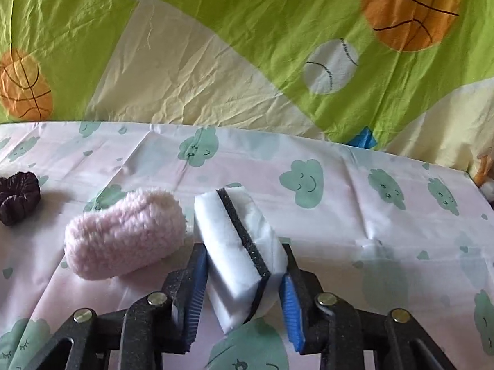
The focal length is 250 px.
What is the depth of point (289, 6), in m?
0.212
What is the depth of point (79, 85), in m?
0.283
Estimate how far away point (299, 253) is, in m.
0.176
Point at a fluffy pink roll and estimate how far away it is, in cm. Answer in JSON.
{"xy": [126, 237], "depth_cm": 12.3}
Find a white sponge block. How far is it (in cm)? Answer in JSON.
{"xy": [244, 280], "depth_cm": 9.0}
